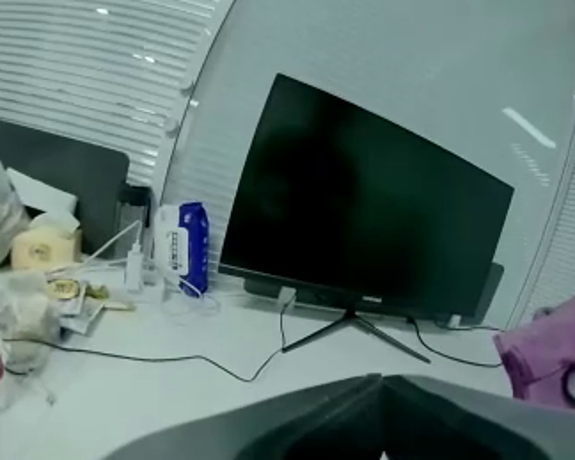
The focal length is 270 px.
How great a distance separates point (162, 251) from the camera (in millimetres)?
597

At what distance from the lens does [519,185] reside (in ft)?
2.264

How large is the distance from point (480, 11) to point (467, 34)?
0.376 ft

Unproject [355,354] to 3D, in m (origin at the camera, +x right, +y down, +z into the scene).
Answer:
(0.128, 0.256, 0.504)

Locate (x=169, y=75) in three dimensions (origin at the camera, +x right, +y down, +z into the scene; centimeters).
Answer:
(-27.6, -33.2, 57.2)

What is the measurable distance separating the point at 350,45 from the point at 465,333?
3.015 ft

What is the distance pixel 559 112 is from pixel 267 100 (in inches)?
42.90

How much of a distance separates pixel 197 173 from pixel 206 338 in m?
0.353

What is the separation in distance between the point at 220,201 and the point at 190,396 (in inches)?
16.47

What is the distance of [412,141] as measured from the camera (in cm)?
48.1

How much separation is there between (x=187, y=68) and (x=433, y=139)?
63.4 centimetres

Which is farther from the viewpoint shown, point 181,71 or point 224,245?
point 181,71

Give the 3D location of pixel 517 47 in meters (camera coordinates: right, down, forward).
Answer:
(0.704, -0.660, 0.586)

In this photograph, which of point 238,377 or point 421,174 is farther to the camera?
point 421,174

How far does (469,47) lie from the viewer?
59.1 centimetres

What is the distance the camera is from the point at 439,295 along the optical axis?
537 mm

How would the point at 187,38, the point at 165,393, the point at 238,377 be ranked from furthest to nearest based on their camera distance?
the point at 187,38 → the point at 238,377 → the point at 165,393

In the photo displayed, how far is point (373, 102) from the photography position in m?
0.622

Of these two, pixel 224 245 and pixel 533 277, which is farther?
pixel 533 277

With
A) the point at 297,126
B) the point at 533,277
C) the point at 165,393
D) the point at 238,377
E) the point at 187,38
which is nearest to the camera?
the point at 165,393

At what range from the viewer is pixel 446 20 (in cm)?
57.3

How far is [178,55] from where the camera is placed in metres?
0.565

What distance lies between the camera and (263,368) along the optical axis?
0.421m
